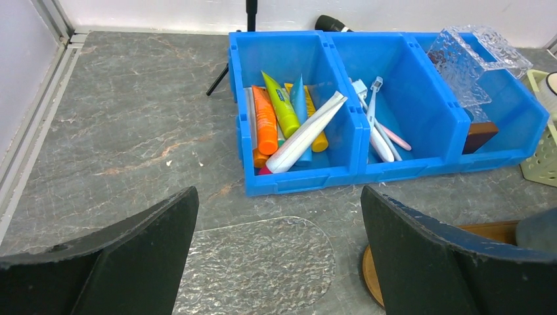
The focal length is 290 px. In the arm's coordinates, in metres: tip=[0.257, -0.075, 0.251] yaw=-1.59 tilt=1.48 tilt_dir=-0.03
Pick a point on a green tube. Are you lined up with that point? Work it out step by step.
Green tube: pixel (282, 108)
Going straight down, the gripper lands at: (258, 283)
Offset right in the picture ≈ 0.023 m
Offset up in the picture ≈ 0.233 m
Picture right, in the arm's axes = (cos(yaw), sin(yaw)) = (cos(-1.59), sin(-1.59)) = (-0.019, -1.000)
Picture up, in the arm's axes = (-sin(yaw), cos(yaw)) = (1.000, -0.019)
Move = offset right × picture right + offset up × picture up = 0.023 × (-0.019, -1.000) + 0.233 × (1.000, -0.019) = (0.233, -0.027) m
New position = tip + move = (0.257, -0.075) + (0.233, -0.027) = (0.490, -0.102) m
Length of the move = √(0.233² + (-0.027)²) = 0.235 m
Lined up (within 0.02 m)? 0.235 ≥ 0.02, so no
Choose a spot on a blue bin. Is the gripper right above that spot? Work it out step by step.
Blue bin: pixel (295, 180)
Going straight down, the gripper lands at: (258, 283)
Offset right in the picture ≈ 0.041 m
Offset up in the picture ≈ 0.117 m
Picture right, in the arm's axes = (cos(yaw), sin(yaw)) = (cos(-1.59), sin(-1.59)) = (-0.019, -1.000)
Picture up, in the arm's axes = (-sin(yaw), cos(yaw)) = (1.000, -0.019)
Move = offset right × picture right + offset up × picture up = 0.041 × (-0.019, -1.000) + 0.117 × (1.000, -0.019) = (0.116, -0.043) m
New position = tip + move = (0.257, -0.075) + (0.116, -0.043) = (0.373, -0.118) m
Length of the move = √(0.116² + (-0.043)²) = 0.124 m
Lined up (within 0.02 m)? 0.124 ≥ 0.02, so no
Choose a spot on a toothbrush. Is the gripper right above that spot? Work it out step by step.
Toothbrush: pixel (371, 108)
Going straight down, the gripper lands at: (258, 283)
Offset right in the picture ≈ 0.175 m
Offset up in the picture ≈ 0.267 m
Picture right, in the arm's axes = (cos(yaw), sin(yaw)) = (cos(-1.59), sin(-1.59)) = (-0.019, -1.000)
Picture up, in the arm's axes = (-sin(yaw), cos(yaw)) = (1.000, -0.019)
Move = offset right × picture right + offset up × picture up = 0.175 × (-0.019, -1.000) + 0.267 × (1.000, -0.019) = (0.264, -0.180) m
New position = tip + move = (0.257, -0.075) + (0.264, -0.180) = (0.521, -0.255) m
Length of the move = √(0.264² + (-0.180)²) = 0.320 m
Lined up (within 0.02 m)? 0.320 ≥ 0.02, so no
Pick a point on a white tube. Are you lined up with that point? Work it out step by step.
White tube: pixel (305, 131)
Going straight down, the gripper lands at: (258, 283)
Offset right in the picture ≈ 0.051 m
Offset up in the picture ≈ 0.174 m
Picture right, in the arm's axes = (cos(yaw), sin(yaw)) = (cos(-1.59), sin(-1.59)) = (-0.019, -1.000)
Picture up, in the arm's axes = (-sin(yaw), cos(yaw)) = (1.000, -0.019)
Move = offset right × picture right + offset up × picture up = 0.051 × (-0.019, -1.000) + 0.174 × (1.000, -0.019) = (0.173, -0.054) m
New position = tip + move = (0.257, -0.075) + (0.173, -0.054) = (0.430, -0.129) m
Length of the move = √(0.173² + (-0.054)²) = 0.181 m
Lined up (within 0.02 m)? 0.181 ≥ 0.02, so no
